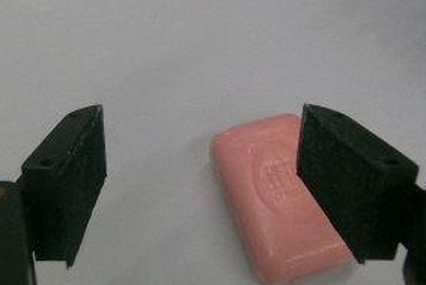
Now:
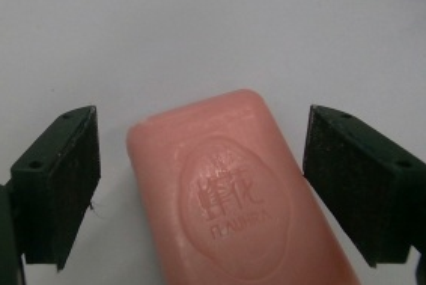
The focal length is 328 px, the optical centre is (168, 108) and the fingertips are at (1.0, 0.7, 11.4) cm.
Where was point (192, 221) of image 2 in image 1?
[263, 190]
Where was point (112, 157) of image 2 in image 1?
[193, 158]
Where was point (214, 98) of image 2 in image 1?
[270, 118]
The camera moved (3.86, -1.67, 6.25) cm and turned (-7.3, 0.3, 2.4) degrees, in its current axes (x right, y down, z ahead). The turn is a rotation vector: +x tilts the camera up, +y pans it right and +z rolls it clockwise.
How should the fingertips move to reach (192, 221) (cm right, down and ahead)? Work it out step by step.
In image 1: (263, 190)
Lens distortion: small
Corrected for the turn = (263, 190) rotated by (7.3, -0.3, -2.4) degrees = (261, 143)
Parallax in y = 143 - 221 = -78 px
Pixels from centre = 143 - 108 = 35 px
Depth = (focal length * move down - pixels from centre * move ahead) / parallax = (328 * (-1.67) - 35 * 6.25) / (-78) = (-547.76 - 218.75) / (-78) = -766.51 / (-78) = 9.8 cm
Right of the camera = (x - centre x) * depth / focal length = (192 - 168) * 9.8 / 328 = 0.7 cm
Down from the camera = (y - centre y) * depth / focal length = (221 - 108) * 9.8 / 328 = 3.4 cm
Offset = (right, down, depth) - fingertips = (0.7, 3.4, 9.8) - (1.0, 0.7, 11.4) = (-0.3, 2.7, -1.6) cm
Between the fingers? no
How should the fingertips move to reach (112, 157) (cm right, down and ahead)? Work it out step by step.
In image 1: (193, 158)
Lens distortion: small
Corrected for the turn = (193, 158) rotated by (7.3, -0.3, -2.4) degrees = (192, 115)
Parallax in x = 192 - 112 = 80 px
Pixels from centre = 192 - 168 = 24 px
Depth = (focal length * move right - pixels from centre * move ahead) / parallax = (328 * 3.86 - 24 * 6.25) / 80 = (1266.08 - 150) / 80 = 1116.08 / 80 = 14.0 cm
Right of the camera = (x - centre x) * depth / focal length = (112 - 168) * 14.0 / 328 = -2.4 cm
Down from the camera = (y - centre y) * depth / focal length = (157 - 108) * 14.0 / 328 = 2.1 cm
Offset = (right, down, depth) - fingertips = (-2.4, 2.1, 14.0) - (1.0, 0.7, 11.4) = (-3.4, 1.4, 2.6) cm
Between the fingers? no
